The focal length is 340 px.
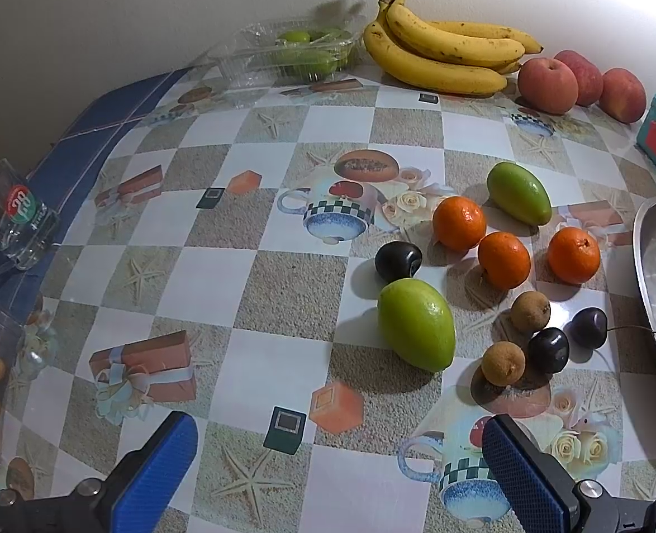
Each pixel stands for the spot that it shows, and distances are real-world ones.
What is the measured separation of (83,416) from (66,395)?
0.029 metres

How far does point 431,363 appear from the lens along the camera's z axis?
0.166 m

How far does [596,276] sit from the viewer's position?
0.654 ft

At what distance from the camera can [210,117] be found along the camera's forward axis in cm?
35.2

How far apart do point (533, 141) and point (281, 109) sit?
25.8 centimetres

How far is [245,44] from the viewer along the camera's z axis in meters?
0.418

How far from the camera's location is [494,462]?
8.7 cm

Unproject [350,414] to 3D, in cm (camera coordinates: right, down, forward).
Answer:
(1.2, 8.0, 17.4)

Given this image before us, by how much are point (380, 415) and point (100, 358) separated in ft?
0.675

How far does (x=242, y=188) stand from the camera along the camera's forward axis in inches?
11.08

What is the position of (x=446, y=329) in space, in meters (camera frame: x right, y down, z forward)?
(0.060, 0.031, 0.165)

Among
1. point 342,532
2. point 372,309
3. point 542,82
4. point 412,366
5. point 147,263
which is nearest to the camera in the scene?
point 342,532

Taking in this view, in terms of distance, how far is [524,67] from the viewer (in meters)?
0.296

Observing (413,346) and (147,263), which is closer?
(413,346)

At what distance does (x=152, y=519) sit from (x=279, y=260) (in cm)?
18.7

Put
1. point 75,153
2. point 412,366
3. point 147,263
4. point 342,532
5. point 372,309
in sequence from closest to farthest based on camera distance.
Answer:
point 342,532 → point 412,366 → point 372,309 → point 147,263 → point 75,153

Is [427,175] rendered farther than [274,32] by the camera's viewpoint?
No

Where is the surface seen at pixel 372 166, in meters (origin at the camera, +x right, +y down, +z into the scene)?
(0.036, -0.084, 0.276)

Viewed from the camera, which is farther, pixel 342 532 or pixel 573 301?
pixel 573 301

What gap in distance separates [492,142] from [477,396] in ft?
0.750

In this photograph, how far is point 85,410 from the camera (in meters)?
0.190

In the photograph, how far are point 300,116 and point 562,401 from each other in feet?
1.088

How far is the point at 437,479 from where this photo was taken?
0.147 metres
